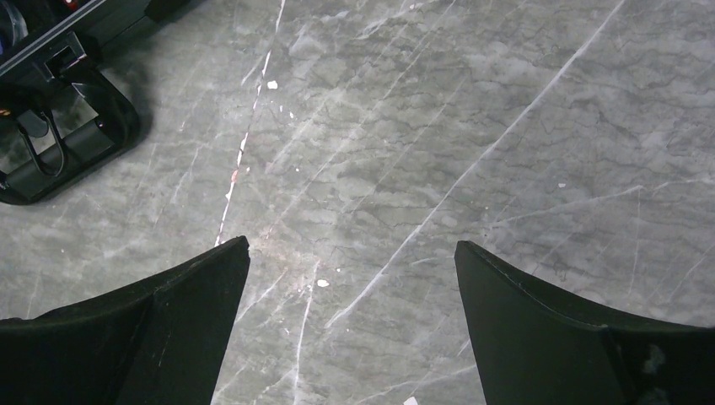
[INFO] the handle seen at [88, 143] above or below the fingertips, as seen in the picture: above
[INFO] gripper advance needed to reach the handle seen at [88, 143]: 0.11 metres
